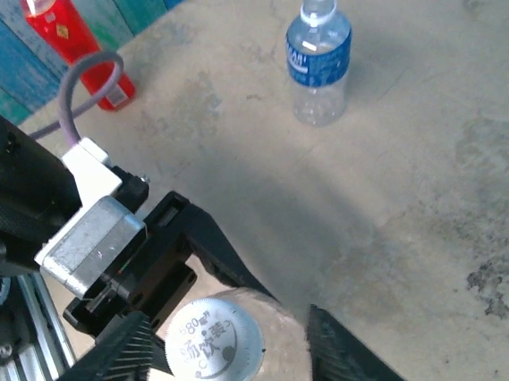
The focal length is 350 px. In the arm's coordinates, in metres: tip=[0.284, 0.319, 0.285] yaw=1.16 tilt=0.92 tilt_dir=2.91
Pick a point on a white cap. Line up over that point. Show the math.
White cap: at (214, 341)
Going straight down, the gripper lands at: (241, 333)
Offset right in the picture: about -0.009 m
Offset up in the picture: about -0.002 m
Picture right, in the arm's axes = (cos(yaw), sin(yaw)) = (cos(1.16), sin(1.16)) = (0.399, 0.917)
Picture up, in the arm's axes = (-sin(yaw), cos(yaw)) = (-0.917, 0.399)
Move = offset right * picture right + offset up * picture up = -0.009 * (0.399, 0.917) + (-0.002) * (-0.917, 0.399) = (-0.002, -0.009) m
Goal = tip + move = (0.284, 0.319) + (-0.002, -0.009) = (0.282, 0.310) m
Distance to move = sqrt((-0.002)^2 + (-0.009)^2) = 0.009 m
Lined up to begin with (within 0.02 m)? 0.009 < 0.02, so yes
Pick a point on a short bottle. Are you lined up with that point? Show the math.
Short bottle: at (318, 36)
Going straight down, the gripper lands at: (241, 333)
Offset right in the picture: about 0.053 m
Offset up in the picture: about 0.269 m
Picture right, in the arm's axes = (cos(yaw), sin(yaw)) = (cos(1.16), sin(1.16)) = (0.399, 0.917)
Picture up, in the arm's axes = (-sin(yaw), cos(yaw)) = (-0.917, 0.399)
Move = offset right * picture right + offset up * picture up = 0.053 * (0.399, 0.917) + 0.269 * (-0.917, 0.399) = (-0.226, 0.156) m
Goal = tip + move = (0.284, 0.319) + (-0.226, 0.156) = (0.058, 0.475) m
Distance to move = sqrt((-0.226)^2 + 0.156^2) = 0.275 m
Lined up (within 0.02 m)? 0.275 >= 0.02, so no
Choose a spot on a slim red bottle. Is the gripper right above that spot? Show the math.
Slim red bottle: at (53, 16)
Going straight down, the gripper lands at: (241, 333)
Offset right in the picture: about -0.226 m
Offset up in the picture: about 0.346 m
Picture right, in the arm's axes = (cos(yaw), sin(yaw)) = (cos(1.16), sin(1.16)) = (0.399, 0.917)
Picture up, in the arm's axes = (-sin(yaw), cos(yaw)) = (-0.917, 0.399)
Move = offset right * picture right + offset up * picture up = -0.226 * (0.399, 0.917) + 0.346 * (-0.917, 0.399) = (-0.407, -0.069) m
Goal = tip + move = (0.284, 0.319) + (-0.407, -0.069) = (-0.123, 0.250) m
Distance to move = sqrt((-0.407)^2 + (-0.069)^2) = 0.413 m
Lined up (within 0.02 m)? 0.413 >= 0.02, so no
